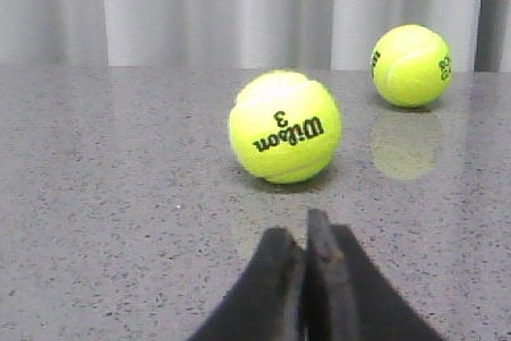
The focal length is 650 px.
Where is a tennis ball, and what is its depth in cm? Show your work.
Pixel: (283, 116)
Endpoints: (263, 177), (306, 76)
Span in the image = √((306 − 263)² + (177 − 76)²) = 110 px
Physical span ≈ 6.5 cm
Distance from the camera = focal length × physical span ÷ span in the image = 650 × 6.5 ÷ 110 = 38.4 cm
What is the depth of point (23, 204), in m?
0.369
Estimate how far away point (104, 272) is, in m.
0.302
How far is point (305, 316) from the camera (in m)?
0.113
